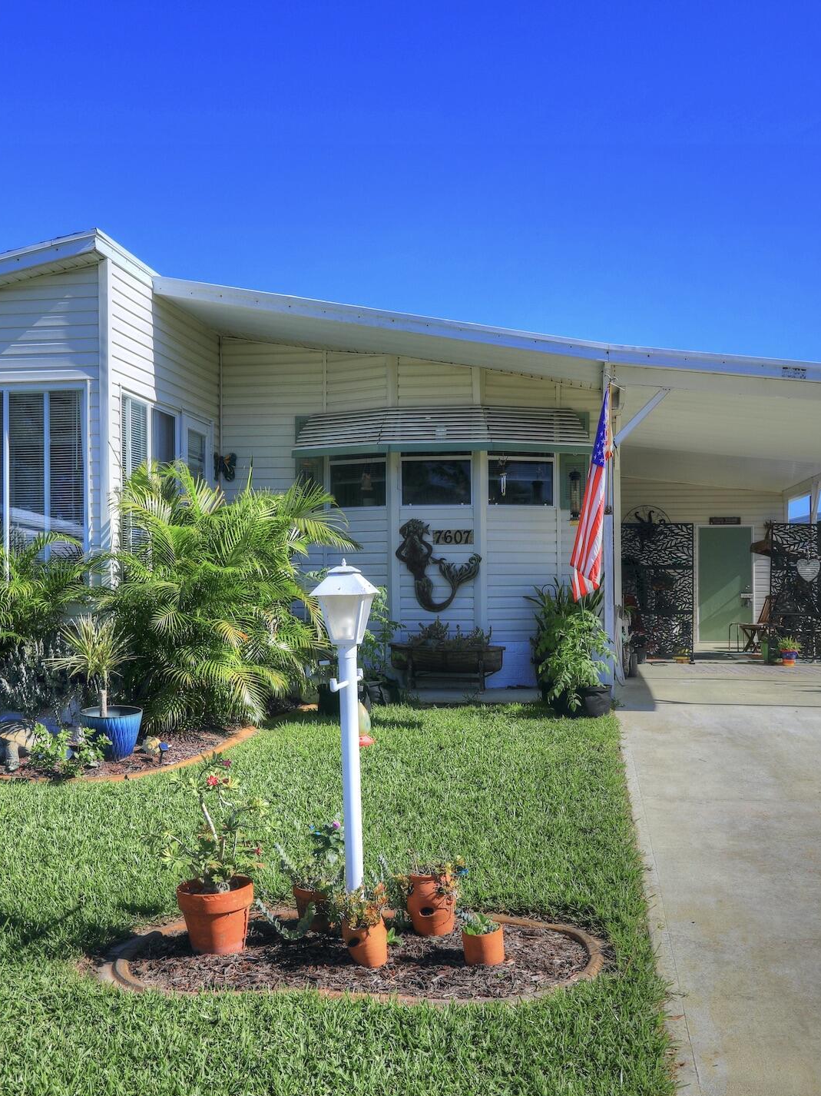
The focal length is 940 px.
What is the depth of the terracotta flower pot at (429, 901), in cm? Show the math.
Edges: (431, 875), (431, 935)
Real size ≈ 25.0 cm
Size in pixels = 935 - 875 = 60 px
Depth = focal length * real size / size in pixels = 940 * 25.0 / 60 = 391.7 cm
